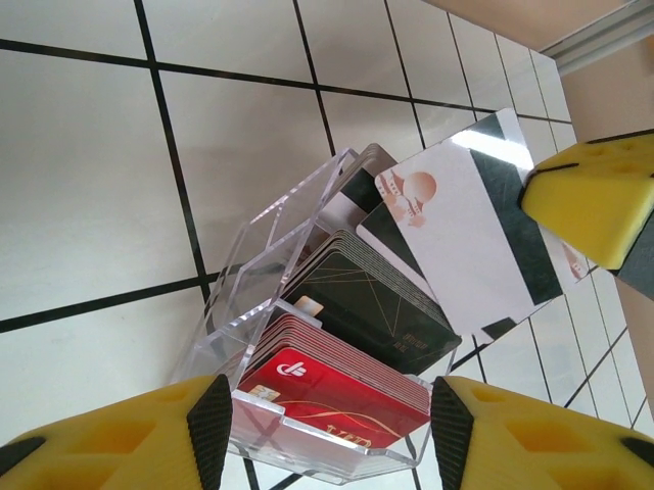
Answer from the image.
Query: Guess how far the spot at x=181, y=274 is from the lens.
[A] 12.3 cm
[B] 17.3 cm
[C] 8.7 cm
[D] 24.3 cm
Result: B
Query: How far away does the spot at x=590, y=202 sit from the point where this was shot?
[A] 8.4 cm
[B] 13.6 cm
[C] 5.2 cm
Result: B
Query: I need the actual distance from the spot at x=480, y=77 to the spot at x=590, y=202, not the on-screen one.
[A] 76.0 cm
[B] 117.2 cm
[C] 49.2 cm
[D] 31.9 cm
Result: D
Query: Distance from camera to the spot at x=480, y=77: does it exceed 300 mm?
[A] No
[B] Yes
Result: B
